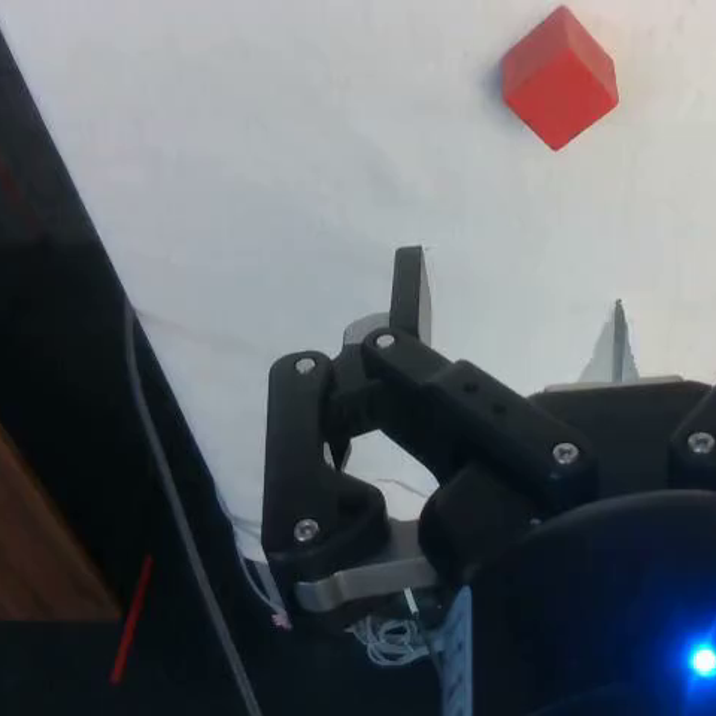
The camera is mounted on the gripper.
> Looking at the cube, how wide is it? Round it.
~7 cm
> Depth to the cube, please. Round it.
~51 cm
